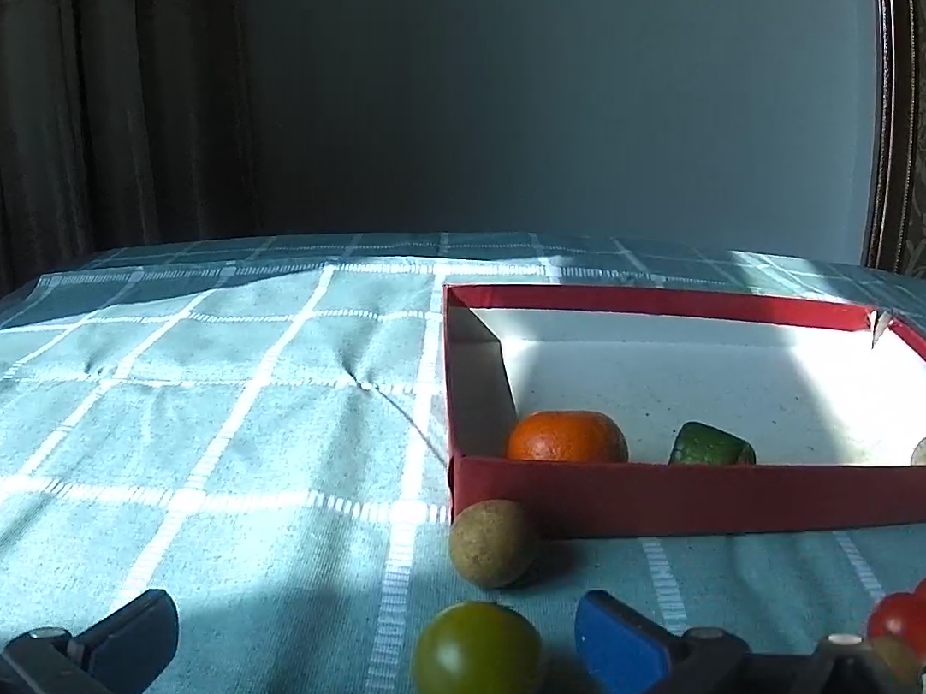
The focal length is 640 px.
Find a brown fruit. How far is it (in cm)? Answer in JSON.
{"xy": [491, 546], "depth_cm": 18.9}
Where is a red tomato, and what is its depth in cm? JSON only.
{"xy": [905, 615], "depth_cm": 14.3}
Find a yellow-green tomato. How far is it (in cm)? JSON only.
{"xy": [477, 657], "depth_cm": 14.4}
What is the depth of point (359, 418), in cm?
29.7
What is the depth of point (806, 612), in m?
0.177
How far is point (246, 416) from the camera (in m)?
0.304
